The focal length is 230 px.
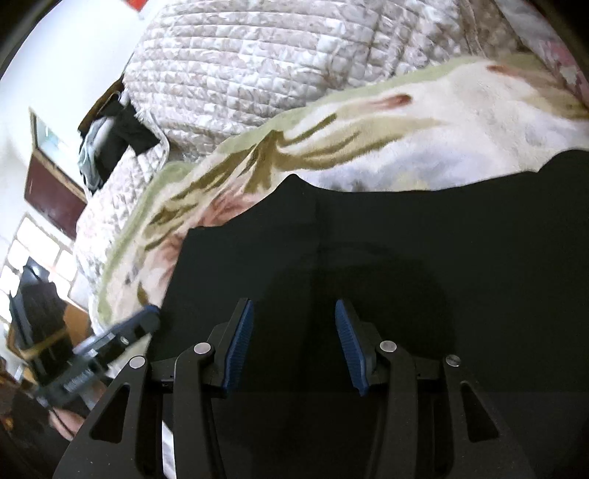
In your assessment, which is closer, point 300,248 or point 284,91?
point 300,248

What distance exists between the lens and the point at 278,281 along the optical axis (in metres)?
0.147

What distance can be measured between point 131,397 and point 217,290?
4.96 inches

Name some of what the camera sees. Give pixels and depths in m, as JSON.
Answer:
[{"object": "pants", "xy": [405, 251], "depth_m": 0.111}]

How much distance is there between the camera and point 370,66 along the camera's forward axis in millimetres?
274

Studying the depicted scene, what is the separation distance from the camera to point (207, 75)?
36.8cm

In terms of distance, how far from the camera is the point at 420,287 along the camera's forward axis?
0.323 feet

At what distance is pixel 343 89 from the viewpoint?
1.062ft

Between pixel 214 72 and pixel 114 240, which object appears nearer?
pixel 214 72

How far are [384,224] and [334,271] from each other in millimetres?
40

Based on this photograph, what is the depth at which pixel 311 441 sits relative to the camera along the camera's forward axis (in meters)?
0.084

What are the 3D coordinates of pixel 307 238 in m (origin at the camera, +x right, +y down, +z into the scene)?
(0.010, -0.006, 0.152)

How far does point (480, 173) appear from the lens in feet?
0.357

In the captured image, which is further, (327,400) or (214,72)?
(214,72)

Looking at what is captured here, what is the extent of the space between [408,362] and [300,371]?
6.4cm

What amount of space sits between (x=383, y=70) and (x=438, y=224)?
13.41 inches

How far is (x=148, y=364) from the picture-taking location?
2.48 inches

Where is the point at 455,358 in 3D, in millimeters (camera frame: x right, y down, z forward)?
(62, 43, 62)
